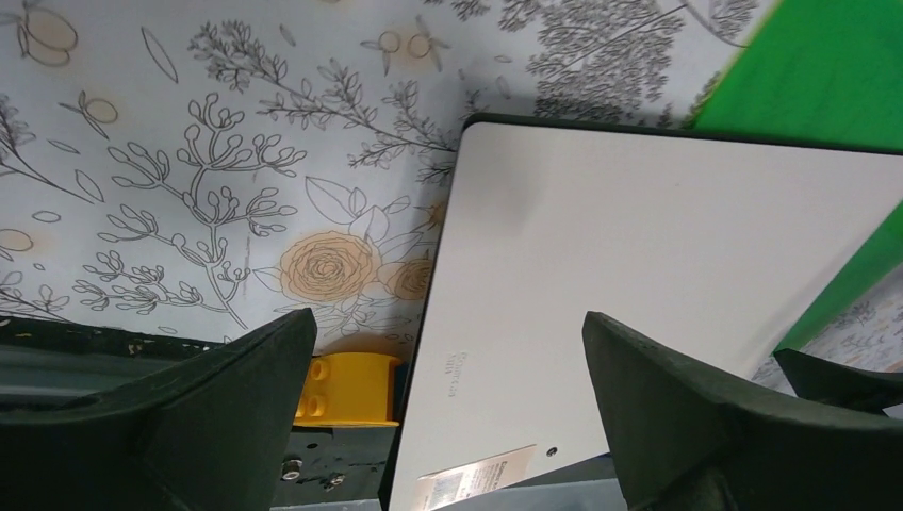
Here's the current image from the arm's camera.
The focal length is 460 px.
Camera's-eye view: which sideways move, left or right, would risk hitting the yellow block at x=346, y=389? Left
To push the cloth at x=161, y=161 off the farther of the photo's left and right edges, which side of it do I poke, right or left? Left
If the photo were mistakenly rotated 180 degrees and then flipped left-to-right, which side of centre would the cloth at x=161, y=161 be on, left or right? Left
